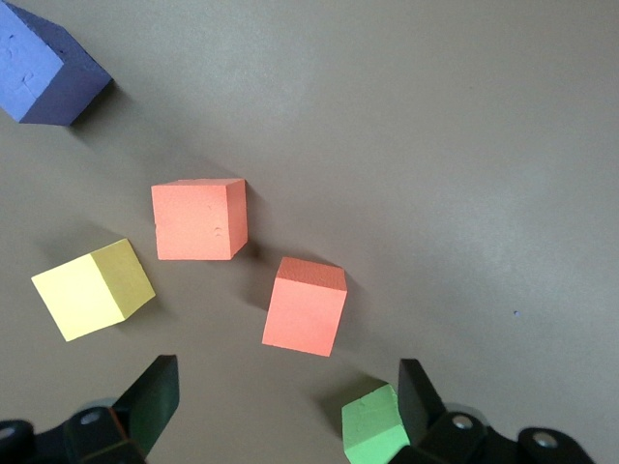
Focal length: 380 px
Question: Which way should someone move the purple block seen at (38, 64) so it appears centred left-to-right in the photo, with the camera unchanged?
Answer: right

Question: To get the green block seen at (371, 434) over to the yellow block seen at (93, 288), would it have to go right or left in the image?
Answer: left

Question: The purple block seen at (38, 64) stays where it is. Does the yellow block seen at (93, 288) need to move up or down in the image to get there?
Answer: up

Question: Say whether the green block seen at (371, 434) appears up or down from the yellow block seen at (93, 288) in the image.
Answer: down

